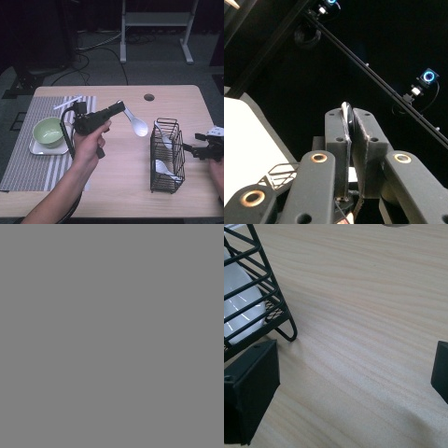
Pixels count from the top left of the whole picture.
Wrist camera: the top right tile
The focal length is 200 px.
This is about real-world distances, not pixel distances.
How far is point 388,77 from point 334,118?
1.230 meters

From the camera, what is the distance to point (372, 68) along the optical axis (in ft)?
4.306

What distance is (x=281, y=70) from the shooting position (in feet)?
5.344

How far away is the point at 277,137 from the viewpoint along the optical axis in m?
1.597

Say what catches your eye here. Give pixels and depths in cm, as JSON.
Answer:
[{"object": "thin white handle", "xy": [346, 112], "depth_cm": 10.6}]

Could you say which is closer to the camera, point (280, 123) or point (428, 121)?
point (428, 121)

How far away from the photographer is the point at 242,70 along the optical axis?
1.567 metres

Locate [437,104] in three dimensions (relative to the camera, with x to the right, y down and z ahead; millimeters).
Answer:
(562, -44, 1142)

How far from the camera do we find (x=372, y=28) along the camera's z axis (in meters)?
1.334

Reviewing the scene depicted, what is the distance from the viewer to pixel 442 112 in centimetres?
112.7

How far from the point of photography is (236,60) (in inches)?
58.48

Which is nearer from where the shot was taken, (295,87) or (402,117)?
(402,117)

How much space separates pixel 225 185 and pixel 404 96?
40.72 inches

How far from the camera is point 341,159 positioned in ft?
0.262

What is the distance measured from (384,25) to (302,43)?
24.67 inches

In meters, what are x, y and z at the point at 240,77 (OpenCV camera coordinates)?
(-0.771, -0.274, 1.603)

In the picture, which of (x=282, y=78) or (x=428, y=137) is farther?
(x=282, y=78)

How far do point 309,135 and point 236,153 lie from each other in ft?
3.476
